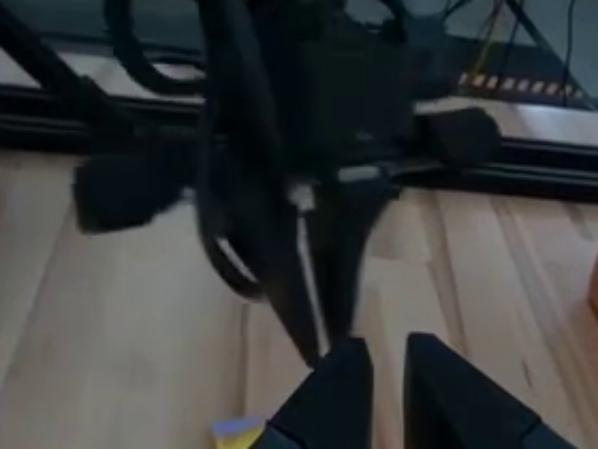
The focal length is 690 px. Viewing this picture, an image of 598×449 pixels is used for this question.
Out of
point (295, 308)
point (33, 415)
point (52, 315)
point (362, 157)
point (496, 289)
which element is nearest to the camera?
point (362, 157)

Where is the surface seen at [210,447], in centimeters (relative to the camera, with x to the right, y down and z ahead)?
(-4.8, 12.2, 37.4)

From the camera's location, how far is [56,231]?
1.638 ft

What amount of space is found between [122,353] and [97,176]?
0.19m

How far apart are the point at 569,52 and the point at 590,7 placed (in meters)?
0.77

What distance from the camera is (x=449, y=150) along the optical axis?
30.2 centimetres

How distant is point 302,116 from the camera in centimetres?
25.0

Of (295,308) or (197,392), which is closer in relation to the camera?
(295,308)

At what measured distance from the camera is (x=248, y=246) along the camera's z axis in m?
0.28

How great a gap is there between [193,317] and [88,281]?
77 mm

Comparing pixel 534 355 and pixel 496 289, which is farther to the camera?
pixel 496 289

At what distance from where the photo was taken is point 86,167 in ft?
0.84

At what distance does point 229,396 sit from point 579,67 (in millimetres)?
3149

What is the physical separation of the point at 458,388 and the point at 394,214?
496 millimetres

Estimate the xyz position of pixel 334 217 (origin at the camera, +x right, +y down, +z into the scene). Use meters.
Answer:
(0.015, -0.003, 0.287)

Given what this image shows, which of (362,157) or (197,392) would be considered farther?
(197,392)

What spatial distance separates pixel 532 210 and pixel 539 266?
78 mm

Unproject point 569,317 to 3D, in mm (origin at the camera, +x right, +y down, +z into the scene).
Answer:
(197, 68, 502)

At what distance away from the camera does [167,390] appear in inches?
15.83

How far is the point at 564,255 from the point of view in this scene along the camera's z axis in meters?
0.56

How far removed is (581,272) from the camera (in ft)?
1.79

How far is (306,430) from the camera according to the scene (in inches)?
2.85

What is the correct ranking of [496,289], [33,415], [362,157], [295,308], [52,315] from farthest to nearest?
[496,289] → [52,315] → [33,415] → [295,308] → [362,157]
